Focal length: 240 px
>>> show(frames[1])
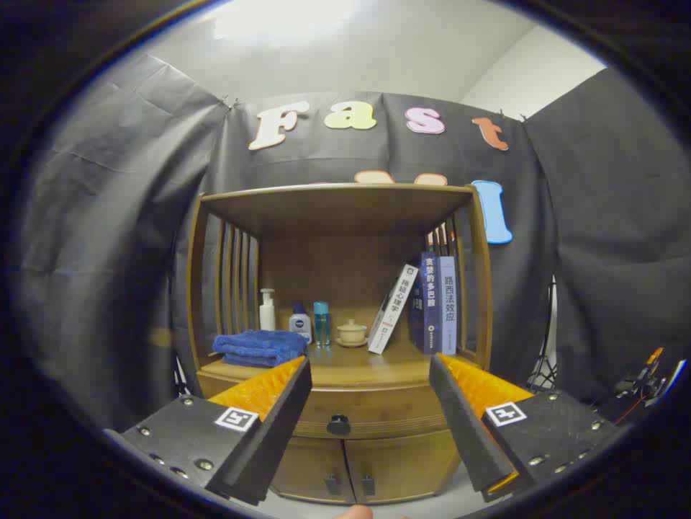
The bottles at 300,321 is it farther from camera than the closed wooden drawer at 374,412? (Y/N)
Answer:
Y
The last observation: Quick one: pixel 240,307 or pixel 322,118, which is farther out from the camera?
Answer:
pixel 322,118
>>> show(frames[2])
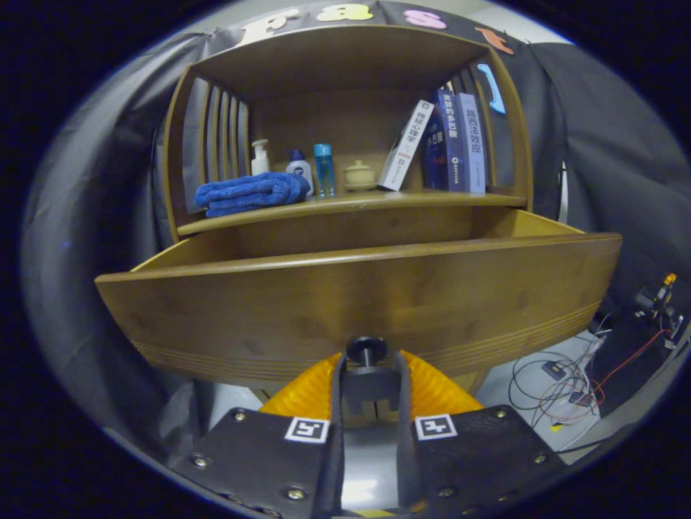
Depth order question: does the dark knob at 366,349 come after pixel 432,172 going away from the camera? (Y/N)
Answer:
N
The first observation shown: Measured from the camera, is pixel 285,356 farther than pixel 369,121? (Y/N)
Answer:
N
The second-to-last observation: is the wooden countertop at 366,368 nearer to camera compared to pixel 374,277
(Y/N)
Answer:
Y
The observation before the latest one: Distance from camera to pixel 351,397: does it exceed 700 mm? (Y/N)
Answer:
N
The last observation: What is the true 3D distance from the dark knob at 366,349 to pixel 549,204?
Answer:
1044 mm
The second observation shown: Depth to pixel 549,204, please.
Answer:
678 mm
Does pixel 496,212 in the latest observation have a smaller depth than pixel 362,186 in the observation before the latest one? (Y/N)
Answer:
Y
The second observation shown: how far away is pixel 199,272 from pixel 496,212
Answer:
409 mm
